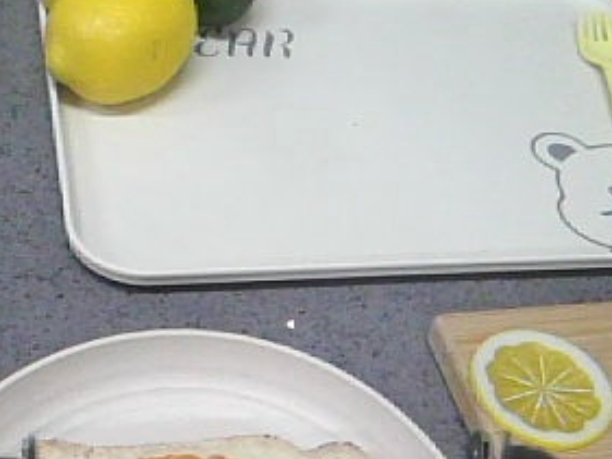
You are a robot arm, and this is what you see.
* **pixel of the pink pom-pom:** not in this picture
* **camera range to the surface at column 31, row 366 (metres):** 0.38
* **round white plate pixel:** column 214, row 366
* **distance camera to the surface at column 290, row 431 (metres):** 0.40
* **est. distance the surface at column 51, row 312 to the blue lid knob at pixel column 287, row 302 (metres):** no blue lid knob in this image
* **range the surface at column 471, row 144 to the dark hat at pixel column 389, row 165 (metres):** not in the image
